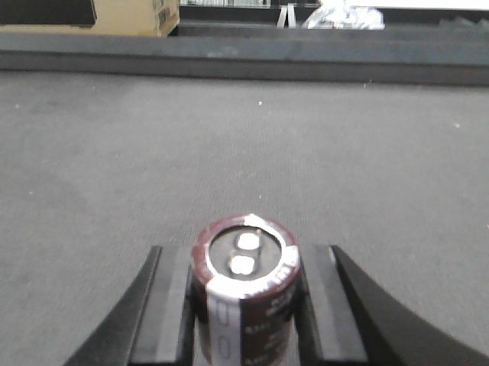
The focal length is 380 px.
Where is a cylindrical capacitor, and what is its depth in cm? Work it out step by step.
Position in the image: (245, 255)
Endpoints: (194, 290), (296, 290)
Size in pixels = 296 - 194 = 102 px
Real size ~ 2.5 cm
Depth = focal length * real size / size in pixels = 380 * 2.5 / 102 = 9.3 cm
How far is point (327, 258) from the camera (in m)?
0.104
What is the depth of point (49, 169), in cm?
47.3
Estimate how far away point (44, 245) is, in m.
0.363
